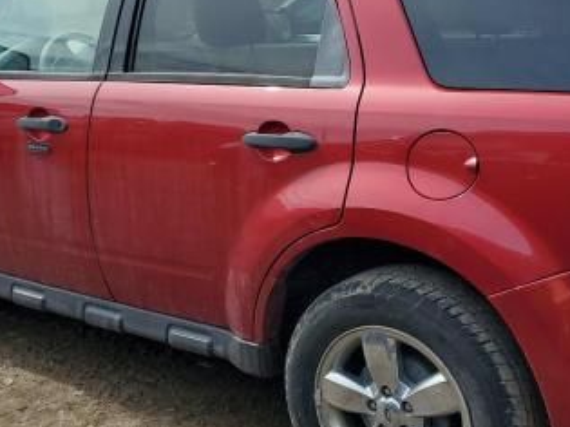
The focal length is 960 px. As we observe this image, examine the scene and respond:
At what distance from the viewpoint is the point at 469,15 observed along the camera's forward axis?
101 inches

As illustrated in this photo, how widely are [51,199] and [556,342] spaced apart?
6.53ft

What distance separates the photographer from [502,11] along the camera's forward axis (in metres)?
2.49

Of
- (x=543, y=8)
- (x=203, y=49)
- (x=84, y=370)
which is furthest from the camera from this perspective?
(x=84, y=370)

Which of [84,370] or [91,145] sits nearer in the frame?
[91,145]

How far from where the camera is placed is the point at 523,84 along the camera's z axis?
2430mm

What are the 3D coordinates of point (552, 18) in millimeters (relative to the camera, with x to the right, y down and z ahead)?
(682, -495, 2403)

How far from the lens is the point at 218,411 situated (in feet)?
12.2

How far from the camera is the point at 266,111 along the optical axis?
289 centimetres

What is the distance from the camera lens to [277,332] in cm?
307

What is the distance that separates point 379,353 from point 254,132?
758 millimetres

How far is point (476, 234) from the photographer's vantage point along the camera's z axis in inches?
95.8

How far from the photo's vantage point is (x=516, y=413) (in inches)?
98.2

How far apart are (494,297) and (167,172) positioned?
122 centimetres

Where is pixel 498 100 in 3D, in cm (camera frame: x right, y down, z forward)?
(55, -29, 245)

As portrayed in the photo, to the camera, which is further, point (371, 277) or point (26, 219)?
point (26, 219)

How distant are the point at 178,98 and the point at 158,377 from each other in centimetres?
139

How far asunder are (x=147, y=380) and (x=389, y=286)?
1645 mm

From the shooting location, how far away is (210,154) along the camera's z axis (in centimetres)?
301

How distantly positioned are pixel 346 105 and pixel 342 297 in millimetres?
553

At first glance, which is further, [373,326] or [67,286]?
[67,286]

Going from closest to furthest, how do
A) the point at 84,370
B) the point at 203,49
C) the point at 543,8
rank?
1. the point at 543,8
2. the point at 203,49
3. the point at 84,370

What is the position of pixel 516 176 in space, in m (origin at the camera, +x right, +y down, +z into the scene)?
(0.58, -0.09, 2.38)
